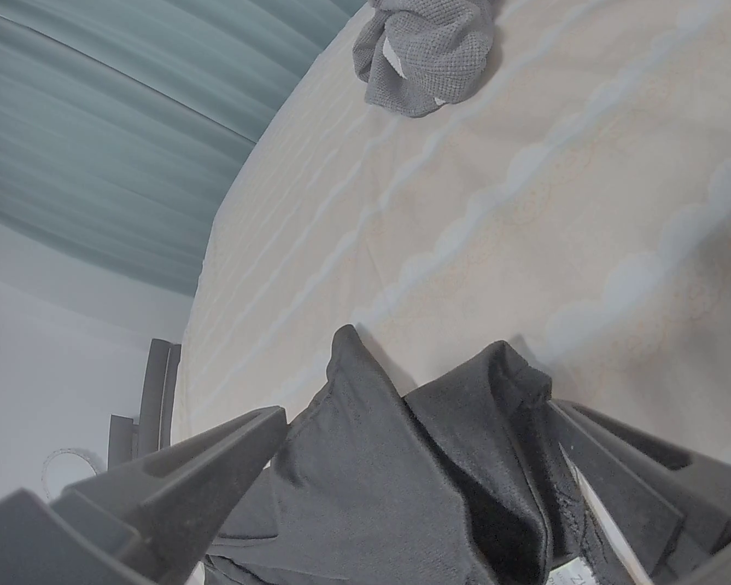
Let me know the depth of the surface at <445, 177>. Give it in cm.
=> ~16 cm.
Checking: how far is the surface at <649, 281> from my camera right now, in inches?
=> ~3 in.
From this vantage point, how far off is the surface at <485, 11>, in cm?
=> ~15 cm.
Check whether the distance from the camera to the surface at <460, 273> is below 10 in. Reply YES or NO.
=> YES.
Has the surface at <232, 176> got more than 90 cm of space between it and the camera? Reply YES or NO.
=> YES.
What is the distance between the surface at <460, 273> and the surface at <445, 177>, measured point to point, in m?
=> ~0.07 m.
